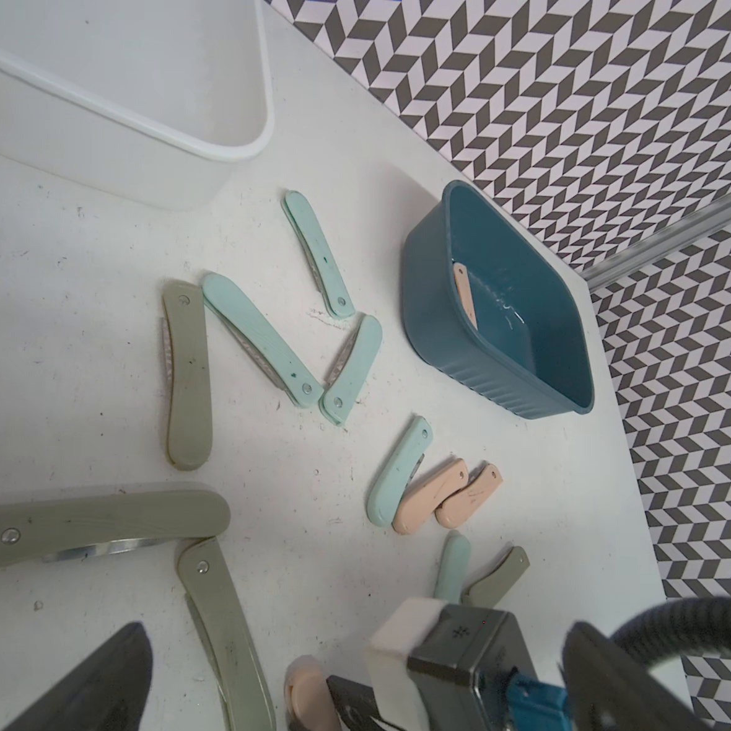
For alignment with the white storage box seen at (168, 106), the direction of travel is left.
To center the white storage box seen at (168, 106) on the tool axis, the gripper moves 11.2 centimeters left and 12.5 centimeters up.
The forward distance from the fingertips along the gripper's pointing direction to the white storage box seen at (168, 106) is 26.5 centimeters.
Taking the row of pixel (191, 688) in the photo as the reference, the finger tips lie above it.
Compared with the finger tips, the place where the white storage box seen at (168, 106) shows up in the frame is higher.
